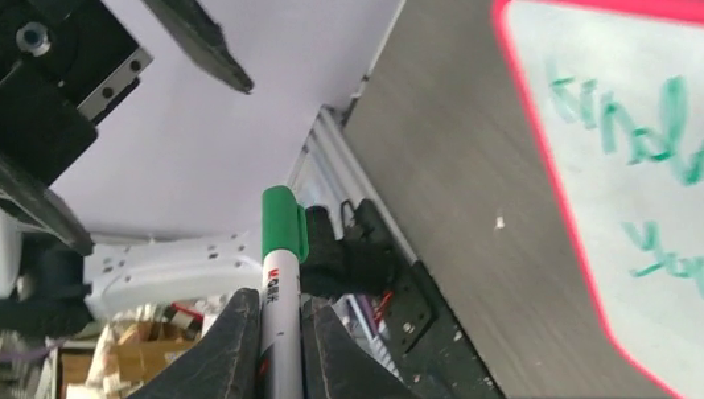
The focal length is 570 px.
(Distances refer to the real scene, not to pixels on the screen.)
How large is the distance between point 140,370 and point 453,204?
2.683 meters

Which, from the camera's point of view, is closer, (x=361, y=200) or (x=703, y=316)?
(x=703, y=316)

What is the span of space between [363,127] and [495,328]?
34.5 cm

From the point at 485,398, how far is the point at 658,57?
0.401 meters

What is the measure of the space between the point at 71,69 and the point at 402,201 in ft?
1.482

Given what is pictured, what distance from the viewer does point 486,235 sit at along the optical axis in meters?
0.553

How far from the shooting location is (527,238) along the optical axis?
511mm

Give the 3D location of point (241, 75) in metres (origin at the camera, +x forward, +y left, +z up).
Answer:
(0.236, 0.046, 0.051)

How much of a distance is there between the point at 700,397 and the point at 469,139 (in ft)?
1.052

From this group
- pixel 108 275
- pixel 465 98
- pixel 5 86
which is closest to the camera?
pixel 5 86

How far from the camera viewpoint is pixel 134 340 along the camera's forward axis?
301.7 centimetres

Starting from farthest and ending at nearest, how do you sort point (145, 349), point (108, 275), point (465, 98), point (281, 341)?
1. point (145, 349)
2. point (465, 98)
3. point (108, 275)
4. point (281, 341)

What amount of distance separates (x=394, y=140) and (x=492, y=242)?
0.212m

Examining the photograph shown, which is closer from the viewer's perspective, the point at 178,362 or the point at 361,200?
the point at 178,362

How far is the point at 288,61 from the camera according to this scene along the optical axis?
32.00 inches

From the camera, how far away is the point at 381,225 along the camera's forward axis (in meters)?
0.692

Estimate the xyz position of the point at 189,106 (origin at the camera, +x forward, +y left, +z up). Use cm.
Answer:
(80.0, 23.2, 13.2)

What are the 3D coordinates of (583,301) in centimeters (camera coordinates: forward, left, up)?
(45.5, -17.7, -7.9)

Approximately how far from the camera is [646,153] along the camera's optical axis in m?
0.229

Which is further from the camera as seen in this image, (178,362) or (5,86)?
(5,86)

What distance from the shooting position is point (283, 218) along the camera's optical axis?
173 millimetres

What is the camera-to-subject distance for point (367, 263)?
635mm

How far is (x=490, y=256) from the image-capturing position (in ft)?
1.786
